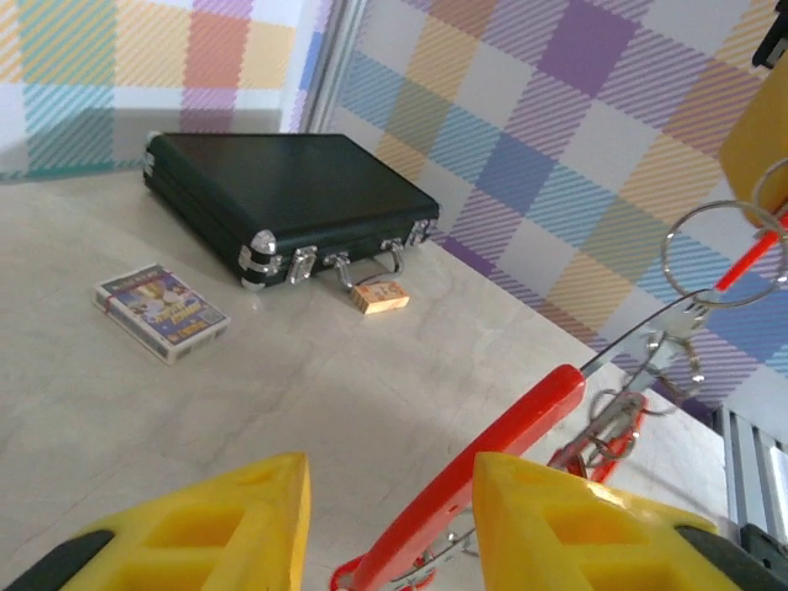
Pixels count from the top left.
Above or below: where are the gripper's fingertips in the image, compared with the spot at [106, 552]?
above
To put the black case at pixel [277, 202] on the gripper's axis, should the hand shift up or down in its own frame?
down
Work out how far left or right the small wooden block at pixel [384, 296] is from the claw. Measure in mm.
left 2 millimetres
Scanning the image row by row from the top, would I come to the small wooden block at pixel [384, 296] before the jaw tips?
yes
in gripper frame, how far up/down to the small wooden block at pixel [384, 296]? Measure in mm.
down 150 millimetres
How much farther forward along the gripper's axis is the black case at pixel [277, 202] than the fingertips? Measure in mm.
about 396 millimetres
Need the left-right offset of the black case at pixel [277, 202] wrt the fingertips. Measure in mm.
left 106 millimetres
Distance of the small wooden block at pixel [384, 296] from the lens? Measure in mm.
about 510 millimetres
